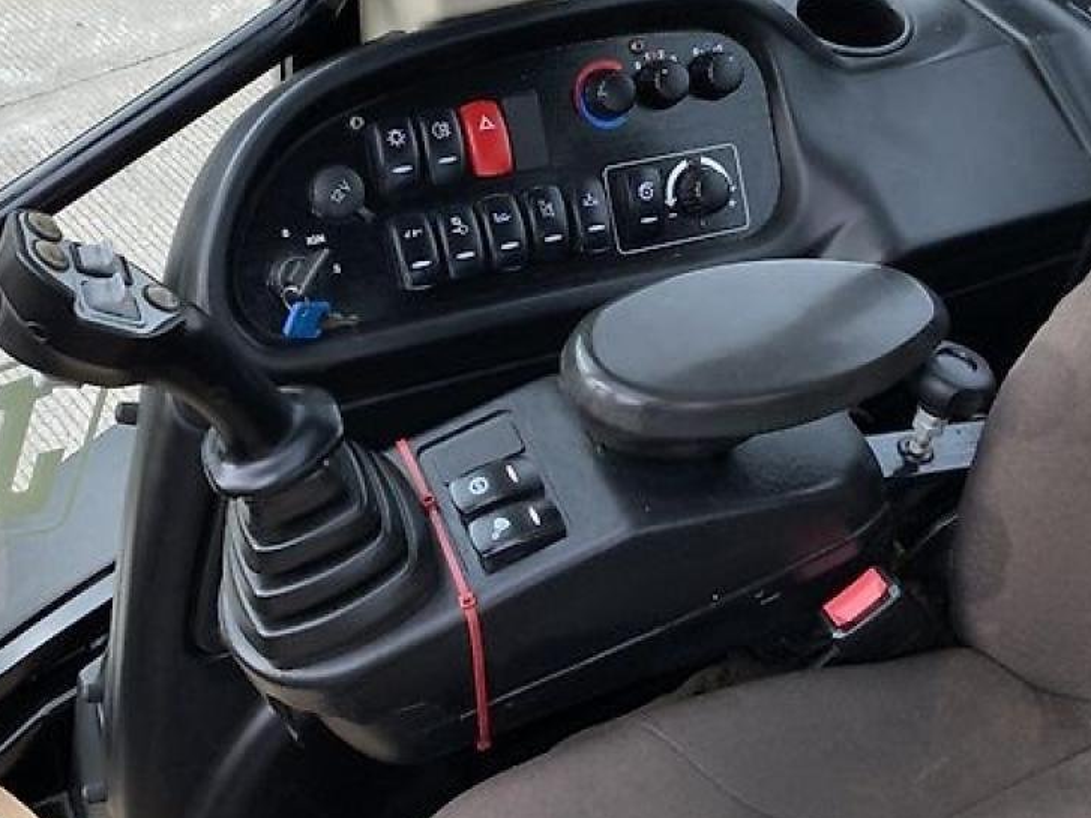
Operator: Pick the farther one: the dashboard panel seen at [695, 167] or the red cable tie.
Robot: Between the dashboard panel seen at [695, 167] and the red cable tie, the greater distance from the camera belongs to the dashboard panel.
Operator: If you stretched a string from the red cable tie seen at [462, 592] straight to the black joystick lever seen at [251, 451], how long would it be?
Robot: The actual distance between the red cable tie seen at [462, 592] and the black joystick lever seen at [251, 451] is close to 4.9 inches.
